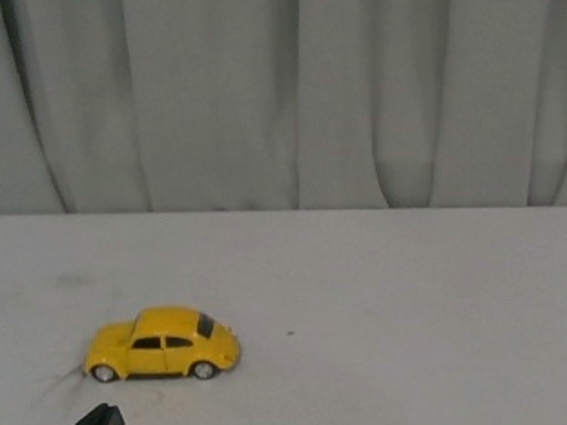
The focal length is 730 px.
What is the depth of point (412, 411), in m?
0.474
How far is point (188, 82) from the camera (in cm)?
60.3
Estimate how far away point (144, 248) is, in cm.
66.8
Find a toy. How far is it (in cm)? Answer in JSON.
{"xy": [172, 342], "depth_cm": 46.6}
